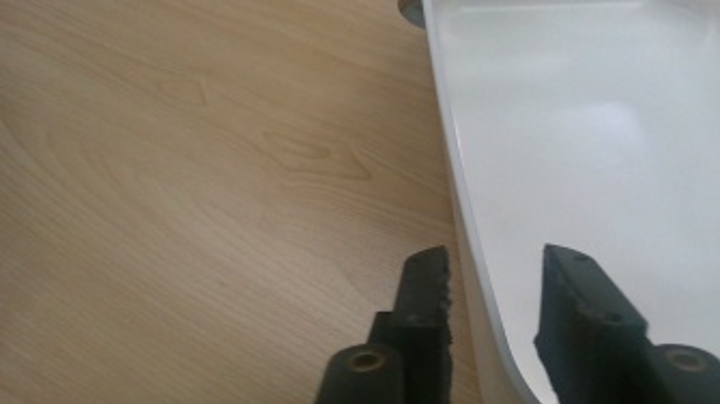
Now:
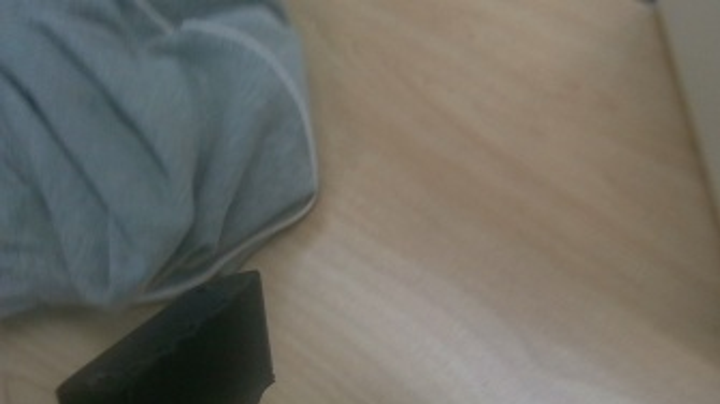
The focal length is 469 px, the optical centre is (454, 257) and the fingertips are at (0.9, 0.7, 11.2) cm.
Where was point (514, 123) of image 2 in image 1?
[242, 215]
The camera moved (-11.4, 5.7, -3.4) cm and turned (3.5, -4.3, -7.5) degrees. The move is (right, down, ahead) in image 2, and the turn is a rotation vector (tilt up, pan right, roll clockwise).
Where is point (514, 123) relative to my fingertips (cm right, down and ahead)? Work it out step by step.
Same point in image 1: (242, 215)
Lens distortion: small
Corrected for the turn = (242, 215) rotated by (-3.5, 4.3, 7.5) degrees = (289, 220)
Shift in x = 289 - 514 = -225 px
Pixels from centre = 289 - 454 = -165 px
Depth = (focal length × move right - pixels from centre × move ahead) / shift = (469 × (-11.4) - (-165) × (-3.4)) / (-225) = (-5346.6 - 561) / (-225) = -5907.6 / (-225) = 26.3 cm
Right of the camera = (x - centre x) × depth / focal length = (514 - 454) × 26.3 / 469 = 3.4 cm
Down from the camera = (y - centre y) × depth / focal length = (123 - 257) × 26.3 / 469 = -7.5 cm
From the fingertips = (right, down, depth) - fingertips = (3.4, -7.5, 26.3) - (0.9, 0.7, 11.2) = (2.5, -8.2, 15.1) cm
Would closing now pinch that exact spot? no
